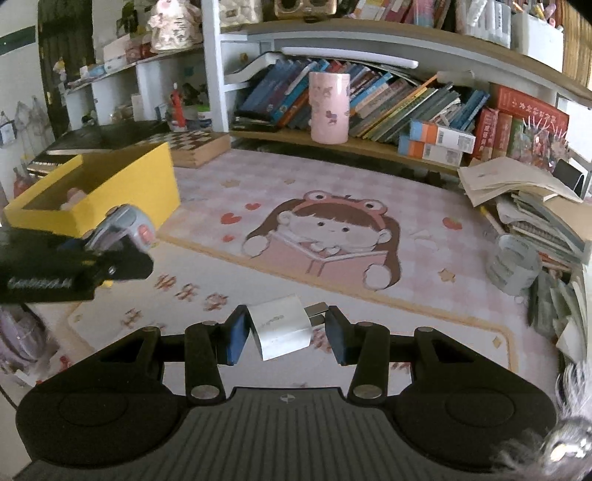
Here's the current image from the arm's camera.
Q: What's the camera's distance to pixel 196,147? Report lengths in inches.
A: ~22.7 inches
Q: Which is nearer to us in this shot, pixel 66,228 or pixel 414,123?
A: pixel 66,228
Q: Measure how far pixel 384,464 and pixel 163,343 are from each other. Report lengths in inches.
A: ~3.0 inches
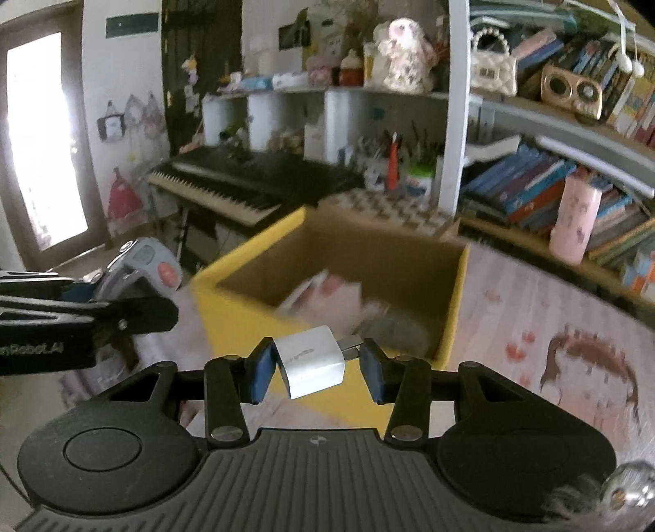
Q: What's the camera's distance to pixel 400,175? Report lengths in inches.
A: ~31.5 inches
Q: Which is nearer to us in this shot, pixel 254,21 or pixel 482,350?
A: pixel 482,350
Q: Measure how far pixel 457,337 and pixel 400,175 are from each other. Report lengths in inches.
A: ~22.0 inches
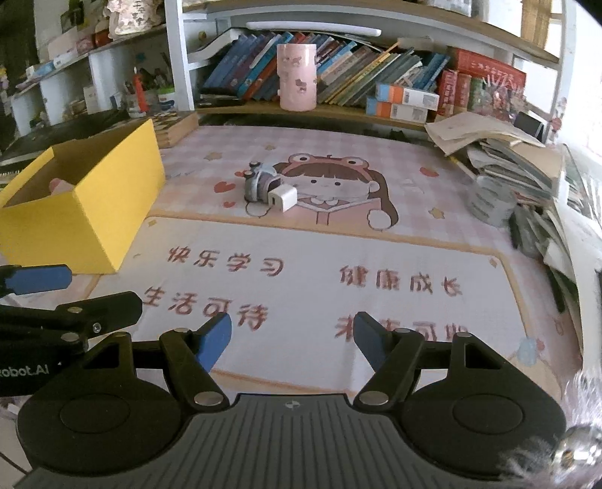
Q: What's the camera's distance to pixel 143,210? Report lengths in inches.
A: ~14.1 inches
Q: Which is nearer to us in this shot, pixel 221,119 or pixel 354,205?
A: pixel 354,205
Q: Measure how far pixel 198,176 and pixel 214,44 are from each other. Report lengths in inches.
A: ~15.5 inches
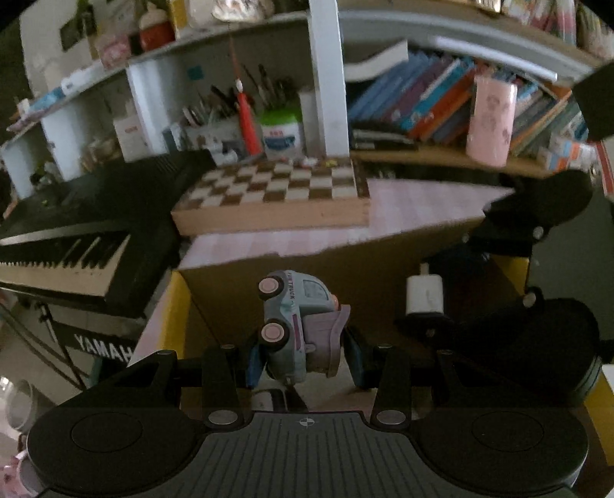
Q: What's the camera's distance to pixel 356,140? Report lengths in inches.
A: ~18.8 inches
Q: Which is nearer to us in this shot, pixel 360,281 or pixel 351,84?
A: pixel 360,281
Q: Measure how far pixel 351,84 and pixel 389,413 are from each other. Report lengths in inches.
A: ~21.7 inches
